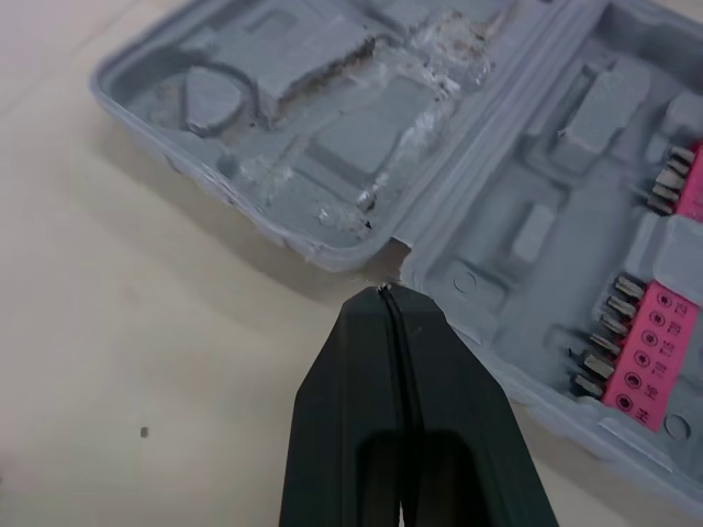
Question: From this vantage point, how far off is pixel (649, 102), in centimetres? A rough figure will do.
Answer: 19 cm

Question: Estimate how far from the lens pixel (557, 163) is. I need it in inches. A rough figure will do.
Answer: 7 in

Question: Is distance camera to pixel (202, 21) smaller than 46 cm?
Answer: yes

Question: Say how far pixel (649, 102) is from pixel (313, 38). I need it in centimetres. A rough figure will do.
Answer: 16 cm

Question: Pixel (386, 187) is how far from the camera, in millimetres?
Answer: 161 mm

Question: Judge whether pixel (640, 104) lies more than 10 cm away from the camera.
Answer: yes

